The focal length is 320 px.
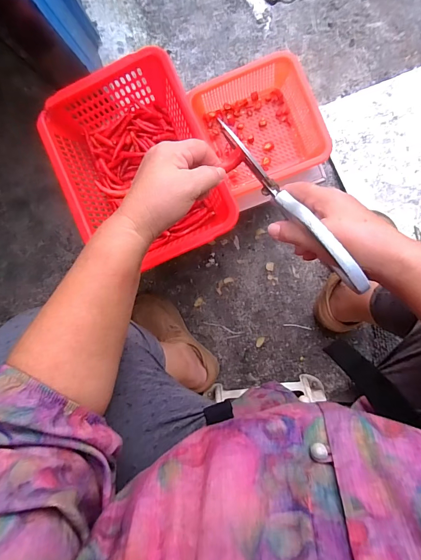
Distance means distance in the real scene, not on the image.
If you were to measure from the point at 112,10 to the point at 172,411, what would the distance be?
33.69 inches

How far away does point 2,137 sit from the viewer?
0.779 meters

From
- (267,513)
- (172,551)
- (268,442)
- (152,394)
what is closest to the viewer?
(172,551)

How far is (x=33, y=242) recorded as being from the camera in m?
0.777

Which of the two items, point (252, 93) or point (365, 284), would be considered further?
point (252, 93)

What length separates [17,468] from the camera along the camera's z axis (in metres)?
0.215

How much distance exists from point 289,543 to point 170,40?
0.912m

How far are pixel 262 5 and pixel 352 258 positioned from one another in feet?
2.562

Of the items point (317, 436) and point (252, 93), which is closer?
point (317, 436)

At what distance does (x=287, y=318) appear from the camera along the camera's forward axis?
2.417 feet

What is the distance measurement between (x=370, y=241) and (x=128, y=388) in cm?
28.7

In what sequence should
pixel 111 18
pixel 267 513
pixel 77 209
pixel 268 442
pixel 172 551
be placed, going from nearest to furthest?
pixel 172 551 < pixel 267 513 < pixel 268 442 < pixel 77 209 < pixel 111 18

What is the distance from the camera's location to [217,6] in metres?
0.717

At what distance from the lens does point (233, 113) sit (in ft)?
1.642

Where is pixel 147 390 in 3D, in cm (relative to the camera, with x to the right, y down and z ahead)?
(-7.4, 12.6, 39.0)

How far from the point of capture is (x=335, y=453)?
0.739ft

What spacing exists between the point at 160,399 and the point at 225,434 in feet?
0.572

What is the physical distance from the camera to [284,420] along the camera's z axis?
0.249m

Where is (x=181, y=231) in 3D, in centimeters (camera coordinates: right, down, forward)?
(-4.7, -8.0, 51.5)

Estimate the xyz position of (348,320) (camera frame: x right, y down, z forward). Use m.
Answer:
(0.270, 0.076, 0.659)

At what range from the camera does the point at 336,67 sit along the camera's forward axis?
72.0 cm

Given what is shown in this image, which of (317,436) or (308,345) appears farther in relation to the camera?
(308,345)
